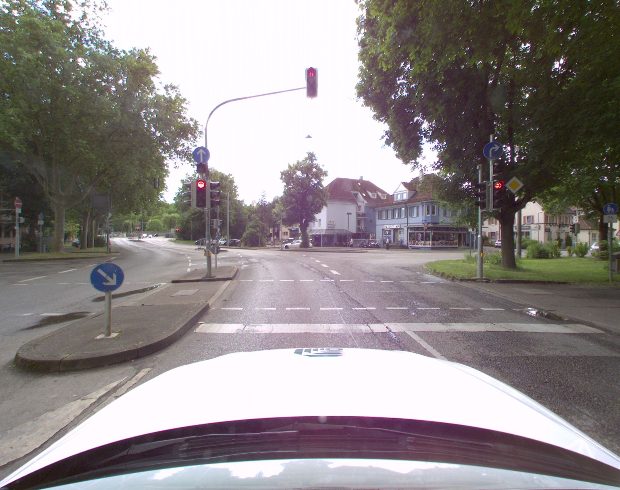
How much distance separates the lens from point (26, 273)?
46.2ft

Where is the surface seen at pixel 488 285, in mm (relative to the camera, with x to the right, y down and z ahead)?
(5729, 1264, 9559)

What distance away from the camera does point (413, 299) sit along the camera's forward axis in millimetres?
7325

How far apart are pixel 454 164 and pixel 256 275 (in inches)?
505

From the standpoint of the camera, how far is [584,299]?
24.4 feet

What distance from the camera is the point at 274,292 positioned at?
26.6 ft

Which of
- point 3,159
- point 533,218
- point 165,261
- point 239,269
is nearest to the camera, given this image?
point 239,269

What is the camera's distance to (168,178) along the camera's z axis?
37.2m

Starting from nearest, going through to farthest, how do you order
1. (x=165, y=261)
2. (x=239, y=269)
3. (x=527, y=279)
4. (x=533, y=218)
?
(x=527, y=279), (x=239, y=269), (x=165, y=261), (x=533, y=218)

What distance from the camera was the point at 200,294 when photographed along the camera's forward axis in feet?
25.6

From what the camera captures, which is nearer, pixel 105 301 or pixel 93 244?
pixel 105 301

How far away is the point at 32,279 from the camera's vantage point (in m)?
12.1

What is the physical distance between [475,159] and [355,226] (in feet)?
149

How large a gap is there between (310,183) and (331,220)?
20716 mm

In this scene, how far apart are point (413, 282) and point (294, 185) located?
25141mm

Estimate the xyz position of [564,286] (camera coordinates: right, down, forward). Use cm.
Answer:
(843, 134, 983)

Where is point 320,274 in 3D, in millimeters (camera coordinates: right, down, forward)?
(458, 1150, 12178)

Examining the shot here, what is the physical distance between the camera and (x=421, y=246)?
44.3 m

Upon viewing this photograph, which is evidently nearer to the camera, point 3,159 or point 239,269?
point 239,269

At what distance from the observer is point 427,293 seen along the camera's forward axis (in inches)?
315

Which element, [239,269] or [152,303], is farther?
[239,269]

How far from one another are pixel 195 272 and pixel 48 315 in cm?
651

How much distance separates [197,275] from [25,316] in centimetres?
567
